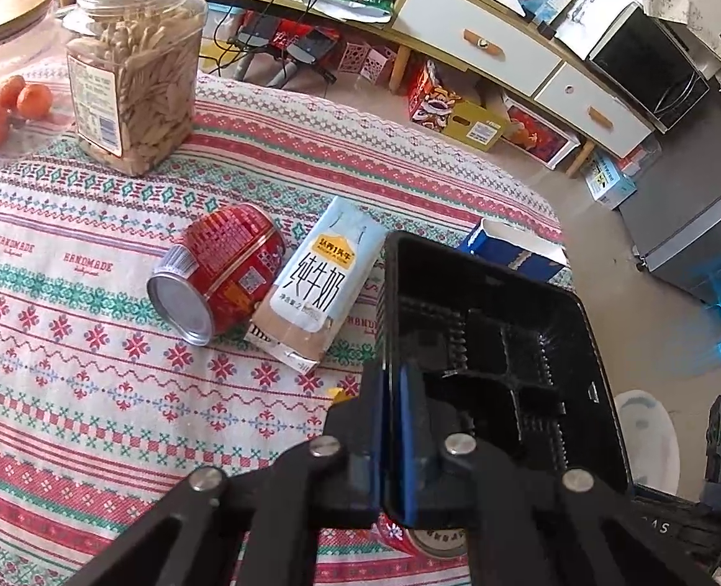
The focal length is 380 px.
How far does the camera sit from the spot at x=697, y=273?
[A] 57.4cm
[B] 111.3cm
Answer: [B] 111.3cm
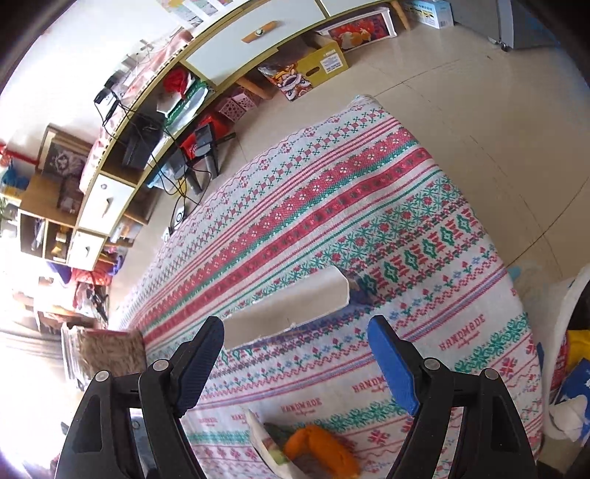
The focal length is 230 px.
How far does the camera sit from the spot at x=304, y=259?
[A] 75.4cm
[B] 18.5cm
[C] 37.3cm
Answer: [B] 18.5cm
